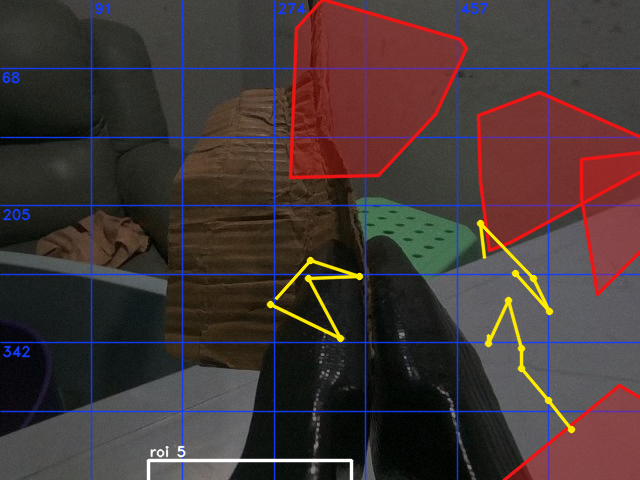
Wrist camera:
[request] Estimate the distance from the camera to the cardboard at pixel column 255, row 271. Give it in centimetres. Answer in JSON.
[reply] {"estimate_cm": 13.2}
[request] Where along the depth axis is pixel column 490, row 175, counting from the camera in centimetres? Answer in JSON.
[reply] {"estimate_cm": 80.4}
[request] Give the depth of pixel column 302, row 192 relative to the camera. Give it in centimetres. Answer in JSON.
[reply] {"estimate_cm": 13.8}
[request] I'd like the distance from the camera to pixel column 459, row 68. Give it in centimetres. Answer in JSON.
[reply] {"estimate_cm": 81.0}
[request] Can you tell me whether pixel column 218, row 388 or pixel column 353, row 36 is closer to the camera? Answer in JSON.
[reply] {"estimate": "pixel column 218, row 388"}
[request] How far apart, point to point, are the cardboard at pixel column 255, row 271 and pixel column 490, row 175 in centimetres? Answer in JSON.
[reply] {"estimate_cm": 77.3}
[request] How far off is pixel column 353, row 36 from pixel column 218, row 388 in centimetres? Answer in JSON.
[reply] {"estimate_cm": 96.3}
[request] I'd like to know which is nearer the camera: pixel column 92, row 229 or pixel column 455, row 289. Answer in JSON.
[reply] {"estimate": "pixel column 455, row 289"}
